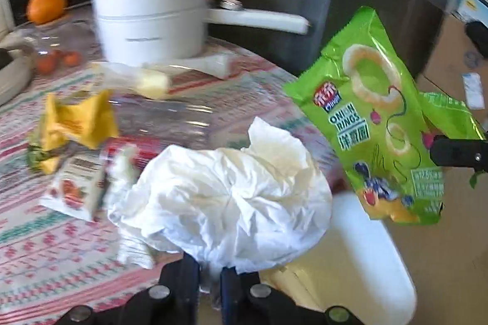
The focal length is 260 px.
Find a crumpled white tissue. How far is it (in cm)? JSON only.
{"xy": [232, 204], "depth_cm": 8.9}
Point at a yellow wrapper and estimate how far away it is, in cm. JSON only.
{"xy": [80, 121], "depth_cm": 24.8}
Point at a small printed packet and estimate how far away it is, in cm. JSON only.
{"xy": [76, 187], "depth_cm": 25.4}
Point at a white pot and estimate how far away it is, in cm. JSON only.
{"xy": [151, 21], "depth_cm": 35.2}
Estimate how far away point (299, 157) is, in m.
0.105
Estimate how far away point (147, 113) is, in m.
0.292
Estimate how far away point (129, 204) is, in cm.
10.1
